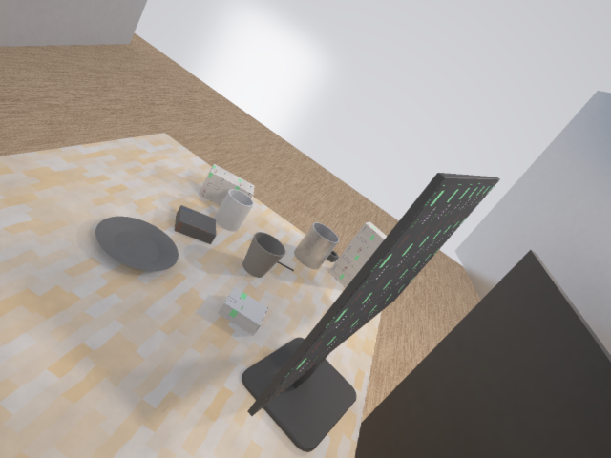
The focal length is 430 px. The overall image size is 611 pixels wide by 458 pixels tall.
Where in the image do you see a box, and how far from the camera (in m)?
[243,311], 0.835 m

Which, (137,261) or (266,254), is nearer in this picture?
(137,261)

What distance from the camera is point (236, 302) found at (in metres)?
0.843

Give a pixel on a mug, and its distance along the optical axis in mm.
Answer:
(233, 210), 1086 mm

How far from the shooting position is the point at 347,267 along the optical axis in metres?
1.214

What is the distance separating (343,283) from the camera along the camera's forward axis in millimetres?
1224

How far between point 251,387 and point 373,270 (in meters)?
0.399

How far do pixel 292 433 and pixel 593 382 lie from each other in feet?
1.645

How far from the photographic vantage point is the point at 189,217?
1.001m

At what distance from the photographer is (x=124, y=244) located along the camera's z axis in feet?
2.743

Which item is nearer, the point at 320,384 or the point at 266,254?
the point at 320,384

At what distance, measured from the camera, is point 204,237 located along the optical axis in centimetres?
99.9

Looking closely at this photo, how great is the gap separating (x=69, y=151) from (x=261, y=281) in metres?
0.535

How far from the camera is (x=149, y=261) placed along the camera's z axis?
0.836 meters

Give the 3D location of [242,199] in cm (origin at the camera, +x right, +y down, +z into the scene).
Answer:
(-16.6, -7.7, 114.7)

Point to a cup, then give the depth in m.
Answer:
(260,257), 0.976 m

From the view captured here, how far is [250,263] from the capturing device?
99.5 cm

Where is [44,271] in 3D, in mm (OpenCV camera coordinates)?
(-414, 67, 684)

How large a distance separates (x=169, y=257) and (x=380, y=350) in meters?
2.145

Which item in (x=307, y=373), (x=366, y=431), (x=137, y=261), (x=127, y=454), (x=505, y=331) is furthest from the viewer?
(x=366, y=431)
